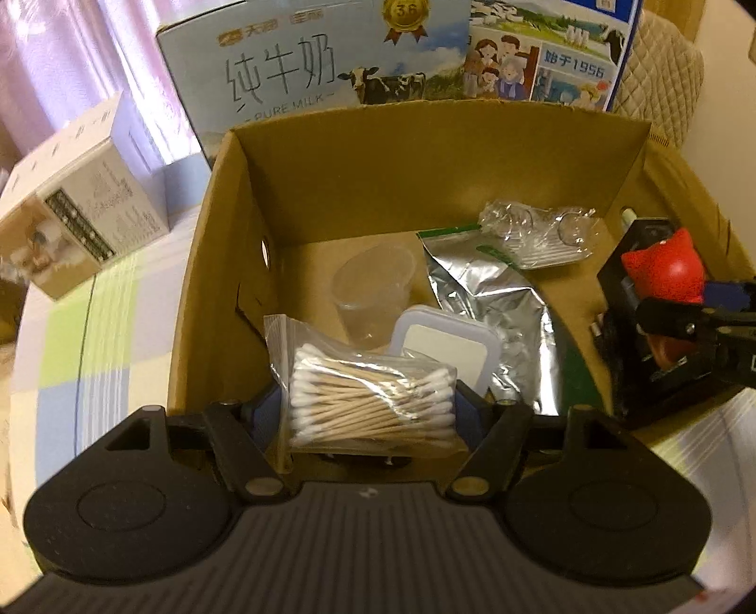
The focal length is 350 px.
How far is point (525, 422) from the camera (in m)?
0.087
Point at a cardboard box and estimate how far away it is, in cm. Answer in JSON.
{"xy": [245, 60], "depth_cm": 21.2}
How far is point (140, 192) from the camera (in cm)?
26.8
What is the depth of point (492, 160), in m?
0.232
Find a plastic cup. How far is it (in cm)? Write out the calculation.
Pixel: (371, 286)
Opposite edges: (331, 287), (408, 302)
Size in the image = √((408 − 331)² + (302 − 287)²) = 78 px
Actual size ≈ 4.5 cm
Distance from the camera = focal length × actual size ÷ size in the image = 350 × 4.5 ÷ 78 = 20.2 cm
